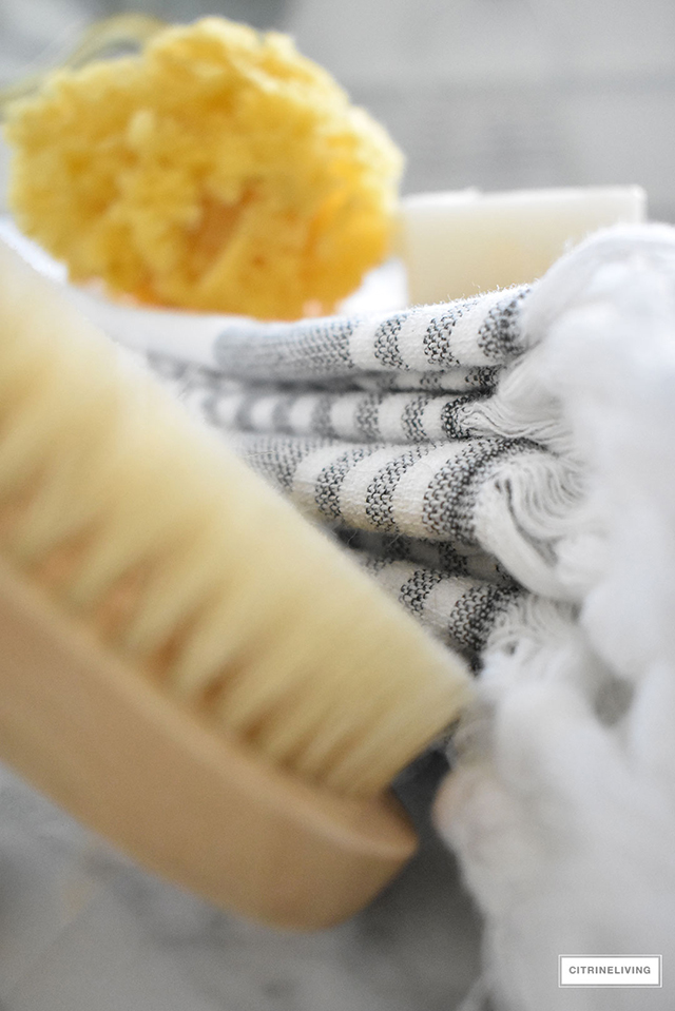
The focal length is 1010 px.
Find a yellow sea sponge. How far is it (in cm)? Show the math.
Location: (205, 173)
Endpoints: (8, 141), (394, 201)
Size in pixels = √((394 − 8)² + (201 − 141)²) = 391 px
Actual size ≈ 12.4 cm
Distance from the camera = focal length × actual size ÷ size in pixels = 1010 × 12.4 ÷ 391 = 32.0 cm
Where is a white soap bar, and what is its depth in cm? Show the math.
Location: (500, 234)
Endpoints: (403, 257), (645, 200)
Size in pixels = √((645 − 403)² + (257 − 200)²) = 249 px
Actual size ≈ 7.5 cm
Distance from the camera = focal length × actual size ÷ size in pixels = 1010 × 7.5 ÷ 249 = 30.4 cm
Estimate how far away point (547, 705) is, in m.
0.16
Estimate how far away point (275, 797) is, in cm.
15.8
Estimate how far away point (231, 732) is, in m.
0.16
